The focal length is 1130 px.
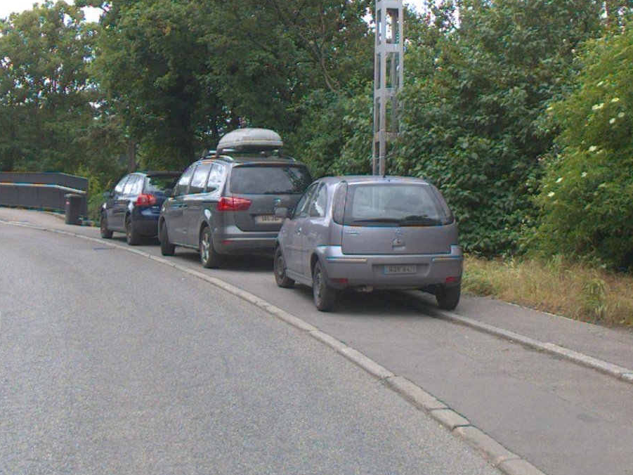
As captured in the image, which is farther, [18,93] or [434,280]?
[18,93]

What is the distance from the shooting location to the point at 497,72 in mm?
15899

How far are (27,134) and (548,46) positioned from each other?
3625 cm

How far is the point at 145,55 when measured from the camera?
2657cm

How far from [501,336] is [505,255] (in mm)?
4318

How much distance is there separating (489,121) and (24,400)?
9.35 metres

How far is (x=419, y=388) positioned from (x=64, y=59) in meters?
44.8

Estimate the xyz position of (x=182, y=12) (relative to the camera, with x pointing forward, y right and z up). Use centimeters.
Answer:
(2048, -245, 392)

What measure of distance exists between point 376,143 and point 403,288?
16.4ft

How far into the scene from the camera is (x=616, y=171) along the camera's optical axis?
1270 centimetres

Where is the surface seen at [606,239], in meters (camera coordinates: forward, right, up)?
(13.04, 3.27, -0.02)

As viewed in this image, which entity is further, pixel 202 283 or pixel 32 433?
pixel 202 283

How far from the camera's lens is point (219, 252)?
17601 millimetres

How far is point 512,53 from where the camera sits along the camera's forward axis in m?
16.0

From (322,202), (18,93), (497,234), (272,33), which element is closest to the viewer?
(322,202)

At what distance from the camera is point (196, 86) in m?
27.1

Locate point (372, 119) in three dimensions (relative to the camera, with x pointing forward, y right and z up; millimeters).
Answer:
(17814, 865, 1770)

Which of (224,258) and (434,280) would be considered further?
(224,258)

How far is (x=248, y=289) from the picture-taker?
14528 millimetres

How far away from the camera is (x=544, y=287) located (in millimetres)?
13028

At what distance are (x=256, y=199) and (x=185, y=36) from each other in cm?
847

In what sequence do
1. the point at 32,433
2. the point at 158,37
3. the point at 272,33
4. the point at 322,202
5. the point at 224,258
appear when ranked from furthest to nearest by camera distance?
1. the point at 158,37
2. the point at 272,33
3. the point at 224,258
4. the point at 322,202
5. the point at 32,433

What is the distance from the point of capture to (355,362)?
931 cm
